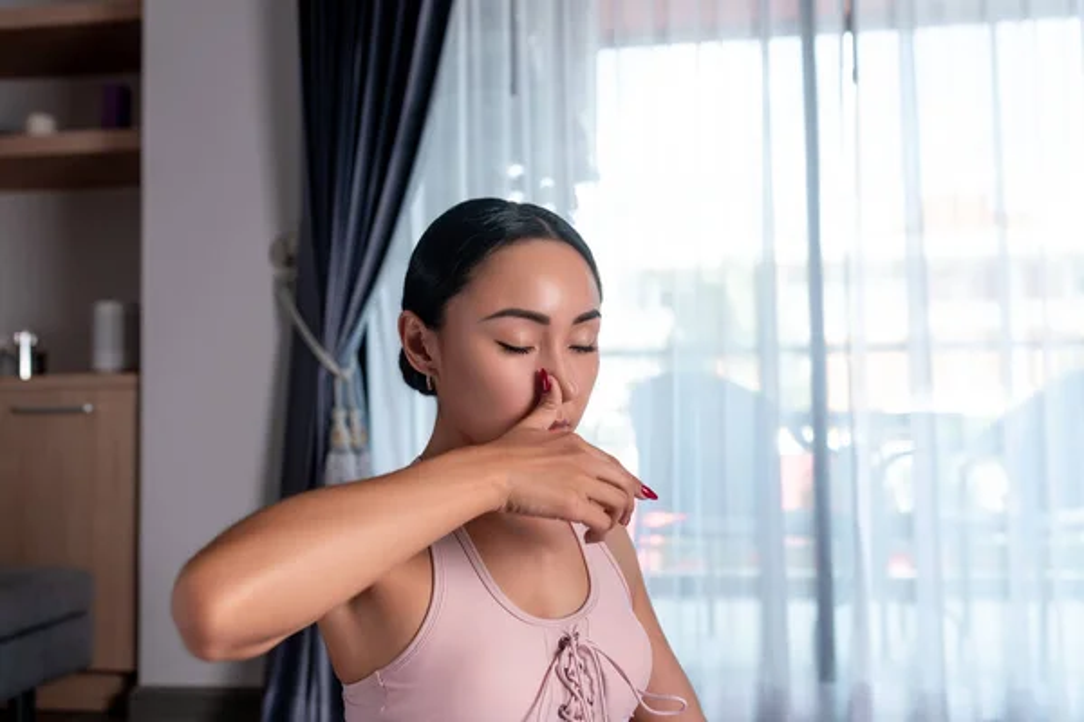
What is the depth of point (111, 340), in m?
3.285
